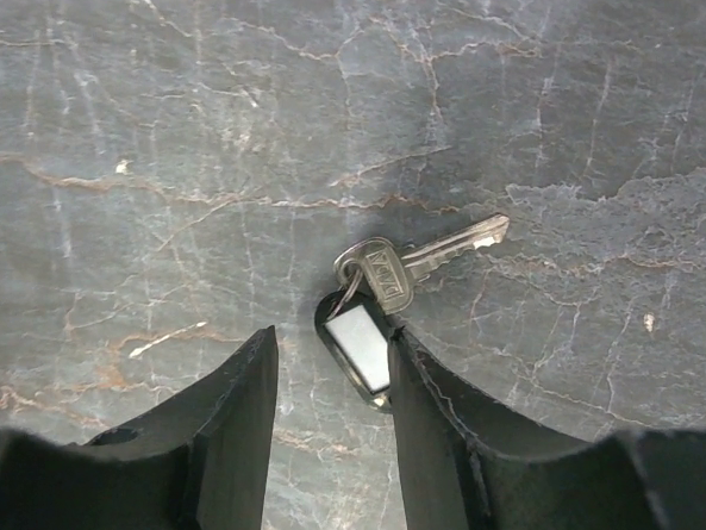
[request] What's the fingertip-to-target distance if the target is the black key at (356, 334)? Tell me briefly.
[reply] 0.6 inches from the fingertips.
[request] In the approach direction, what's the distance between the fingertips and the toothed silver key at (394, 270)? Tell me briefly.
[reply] 0.8 inches more.
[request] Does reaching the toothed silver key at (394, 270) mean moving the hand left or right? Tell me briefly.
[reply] Pretty sure it's right.
